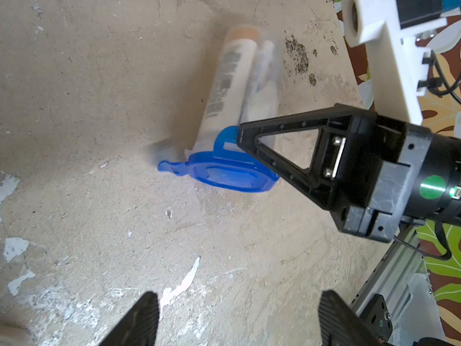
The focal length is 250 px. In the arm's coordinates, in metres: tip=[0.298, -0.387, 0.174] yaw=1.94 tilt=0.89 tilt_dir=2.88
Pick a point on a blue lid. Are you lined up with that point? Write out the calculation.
Blue lid: at (227, 176)
Going straight down, the gripper lands at: (137, 258)
Gap right in the picture: about 0.051 m
Gap up in the picture: about 0.065 m
Picture right, in the arm's axes = (cos(yaw), sin(yaw)) = (cos(1.94), sin(1.94)) = (-0.361, 0.933)
Picture up, in the arm's axes = (-sin(yaw), cos(yaw)) = (-0.933, -0.361)
Move = gap right * picture right + gap up * picture up = 0.051 * (-0.361, 0.933) + 0.065 * (-0.933, -0.361) = (-0.079, 0.024) m
Goal = tip + move = (0.298, -0.387) + (-0.079, 0.024) = (0.219, -0.363) m
Distance to move = sqrt((-0.079)^2 + 0.024^2) = 0.083 m
Lined up (within 0.02 m)? 0.083 >= 0.02, so no
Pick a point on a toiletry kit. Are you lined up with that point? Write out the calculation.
Toiletry kit: at (227, 72)
Going straight down, the gripper lands at: (137, 258)
Gap right in the picture: about 0.054 m
Gap up in the picture: about 0.160 m
Picture right, in the arm's axes = (cos(yaw), sin(yaw)) = (cos(1.94), sin(1.94)) = (-0.361, 0.933)
Picture up, in the arm's axes = (-sin(yaw), cos(yaw)) = (-0.933, -0.361)
Move = gap right * picture right + gap up * picture up = 0.054 * (-0.361, 0.933) + 0.160 * (-0.933, -0.361) = (-0.169, -0.007) m
Goal = tip + move = (0.298, -0.387) + (-0.169, -0.007) = (0.129, -0.394) m
Distance to move = sqrt((-0.169)^2 + (-0.007)^2) = 0.169 m
Lined up (within 0.02 m)? 0.169 >= 0.02, so no
